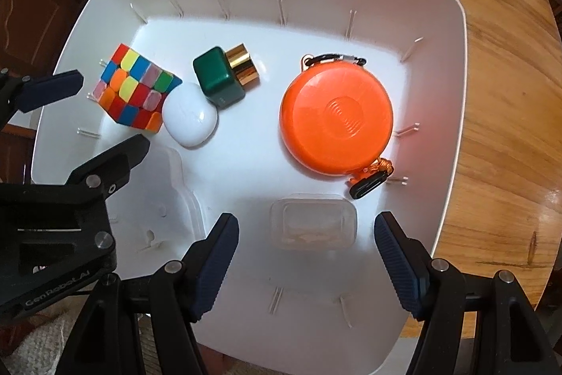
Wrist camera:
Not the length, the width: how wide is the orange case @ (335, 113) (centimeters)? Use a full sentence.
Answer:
The physical width of the orange case @ (335, 113) comes out to 7.1 cm.
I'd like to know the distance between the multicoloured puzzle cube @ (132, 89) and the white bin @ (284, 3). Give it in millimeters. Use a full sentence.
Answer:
The distance of the multicoloured puzzle cube @ (132, 89) from the white bin @ (284, 3) is about 137 mm.
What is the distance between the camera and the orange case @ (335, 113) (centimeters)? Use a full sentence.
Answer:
Along the camera's viewing axis, the orange case @ (335, 113) is 14.6 cm out.
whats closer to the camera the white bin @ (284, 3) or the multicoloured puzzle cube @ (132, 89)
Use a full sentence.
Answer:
Of the white bin @ (284, 3) and the multicoloured puzzle cube @ (132, 89), the shallower in depth is the multicoloured puzzle cube.
